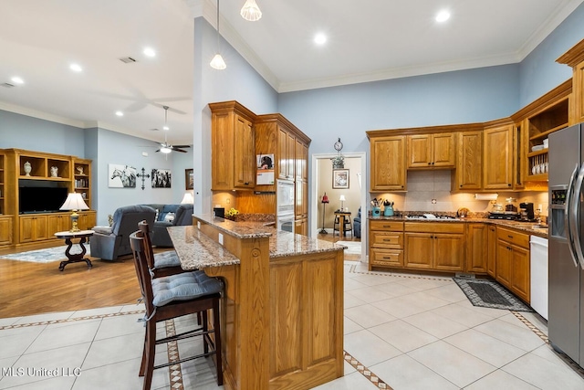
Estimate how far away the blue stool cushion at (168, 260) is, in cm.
251.2
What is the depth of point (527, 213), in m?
3.883
